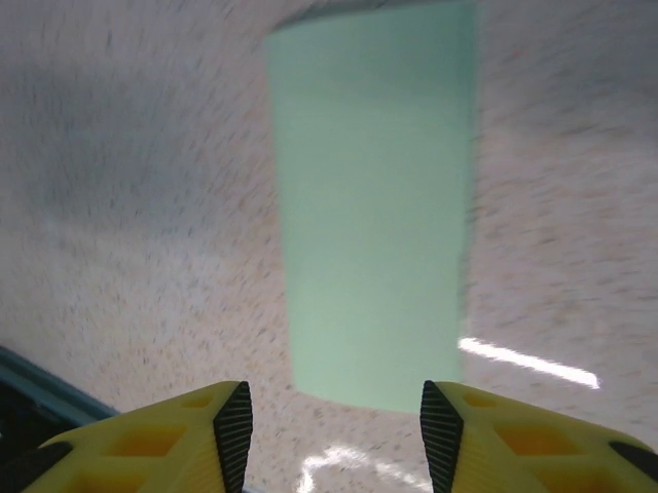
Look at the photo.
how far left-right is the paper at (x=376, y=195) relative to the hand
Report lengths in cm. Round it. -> 2 centimeters to the right
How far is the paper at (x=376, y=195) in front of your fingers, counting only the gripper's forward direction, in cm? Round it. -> 12 centimeters
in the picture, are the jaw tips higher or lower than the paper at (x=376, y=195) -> lower
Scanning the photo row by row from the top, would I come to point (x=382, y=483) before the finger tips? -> no
